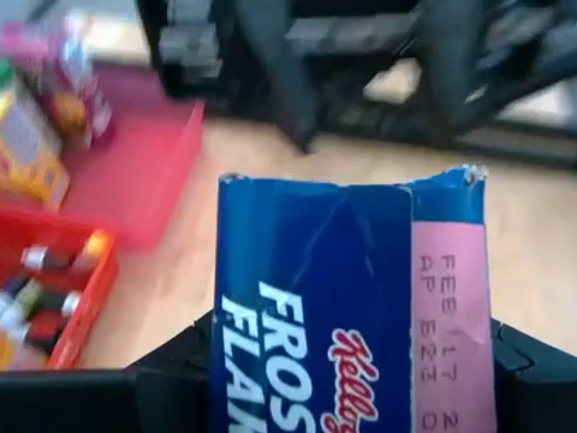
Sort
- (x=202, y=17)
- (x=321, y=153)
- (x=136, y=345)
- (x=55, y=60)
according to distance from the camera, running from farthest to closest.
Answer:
(x=321, y=153), (x=55, y=60), (x=136, y=345), (x=202, y=17)

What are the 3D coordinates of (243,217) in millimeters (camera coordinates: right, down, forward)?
(-7, 0, 58)

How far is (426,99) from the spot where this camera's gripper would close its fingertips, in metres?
0.087

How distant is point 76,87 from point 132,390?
1.393ft

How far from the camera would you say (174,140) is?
462mm

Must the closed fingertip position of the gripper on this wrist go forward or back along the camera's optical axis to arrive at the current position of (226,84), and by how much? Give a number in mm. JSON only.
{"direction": "forward", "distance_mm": 68}

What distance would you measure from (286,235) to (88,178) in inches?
17.04

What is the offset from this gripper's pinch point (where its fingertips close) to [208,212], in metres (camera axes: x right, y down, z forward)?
(-0.097, -0.025, 0.306)

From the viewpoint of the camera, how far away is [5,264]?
1.148ft

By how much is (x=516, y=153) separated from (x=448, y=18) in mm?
392

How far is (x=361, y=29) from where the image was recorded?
0.170m

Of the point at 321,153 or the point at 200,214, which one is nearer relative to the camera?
the point at 200,214

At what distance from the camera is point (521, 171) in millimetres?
469

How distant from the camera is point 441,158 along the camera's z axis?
1.556 feet

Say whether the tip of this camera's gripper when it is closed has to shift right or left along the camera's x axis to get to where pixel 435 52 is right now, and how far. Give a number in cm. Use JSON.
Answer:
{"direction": "right", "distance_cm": 4.1}

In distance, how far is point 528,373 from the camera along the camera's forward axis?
0.056 m

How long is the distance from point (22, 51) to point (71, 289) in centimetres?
22.2

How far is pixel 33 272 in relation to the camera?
1.164ft

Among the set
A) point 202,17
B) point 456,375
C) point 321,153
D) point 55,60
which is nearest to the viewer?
point 456,375

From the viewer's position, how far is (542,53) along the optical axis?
0.177m

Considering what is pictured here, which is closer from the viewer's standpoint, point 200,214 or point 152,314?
point 152,314

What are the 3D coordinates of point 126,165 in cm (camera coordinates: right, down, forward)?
(-18.1, -5.7, 43.9)

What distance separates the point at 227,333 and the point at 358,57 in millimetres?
158

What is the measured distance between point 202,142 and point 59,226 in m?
0.189

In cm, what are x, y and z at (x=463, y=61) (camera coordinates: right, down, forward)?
(6.1, -5.4, 13.4)

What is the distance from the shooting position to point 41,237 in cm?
35.1
